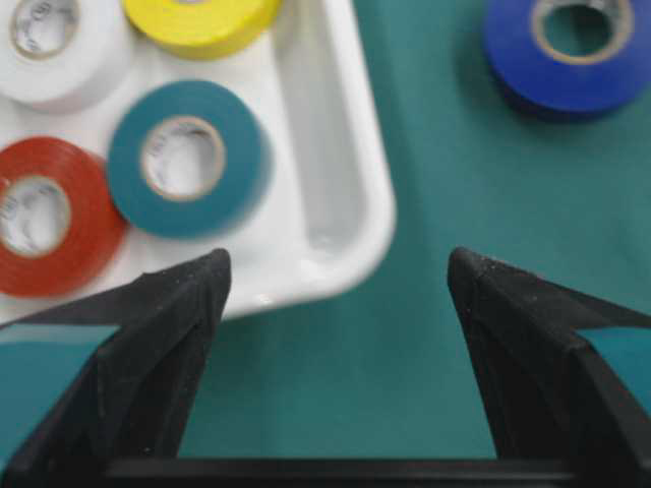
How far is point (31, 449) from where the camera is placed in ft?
0.252

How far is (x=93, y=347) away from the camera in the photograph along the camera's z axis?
96 millimetres

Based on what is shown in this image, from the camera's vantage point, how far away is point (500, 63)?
25.9 centimetres

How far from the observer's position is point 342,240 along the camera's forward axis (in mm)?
274

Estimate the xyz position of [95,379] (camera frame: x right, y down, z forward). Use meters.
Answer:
(-0.032, 0.020, 0.093)

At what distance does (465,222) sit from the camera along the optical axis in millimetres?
272

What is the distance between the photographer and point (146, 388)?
132 millimetres

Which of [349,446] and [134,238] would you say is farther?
[134,238]

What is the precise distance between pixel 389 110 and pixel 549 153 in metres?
0.070

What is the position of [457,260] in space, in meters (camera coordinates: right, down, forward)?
(0.034, 0.005, 0.154)

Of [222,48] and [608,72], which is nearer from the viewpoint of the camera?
[608,72]

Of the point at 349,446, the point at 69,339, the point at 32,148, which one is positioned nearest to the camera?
the point at 69,339

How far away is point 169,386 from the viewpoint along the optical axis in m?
0.134

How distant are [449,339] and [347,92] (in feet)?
0.356

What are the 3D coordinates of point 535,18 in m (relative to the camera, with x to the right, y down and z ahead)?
(0.088, -0.089, 0.259)

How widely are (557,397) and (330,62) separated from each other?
187 millimetres

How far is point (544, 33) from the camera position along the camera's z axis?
0.900ft

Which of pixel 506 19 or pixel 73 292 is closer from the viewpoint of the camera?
pixel 506 19

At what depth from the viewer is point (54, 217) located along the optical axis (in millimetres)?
307

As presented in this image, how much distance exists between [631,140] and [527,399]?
0.177m

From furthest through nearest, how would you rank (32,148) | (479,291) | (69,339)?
(32,148) → (479,291) → (69,339)

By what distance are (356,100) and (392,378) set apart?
11.5 centimetres

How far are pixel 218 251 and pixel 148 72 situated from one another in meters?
0.178
